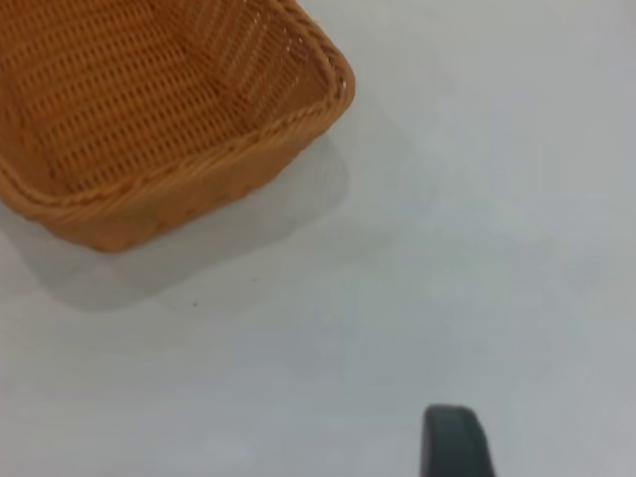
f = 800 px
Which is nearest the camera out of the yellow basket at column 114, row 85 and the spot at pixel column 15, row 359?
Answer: the spot at pixel column 15, row 359
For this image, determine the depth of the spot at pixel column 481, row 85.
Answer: 590mm
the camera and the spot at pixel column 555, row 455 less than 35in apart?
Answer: yes
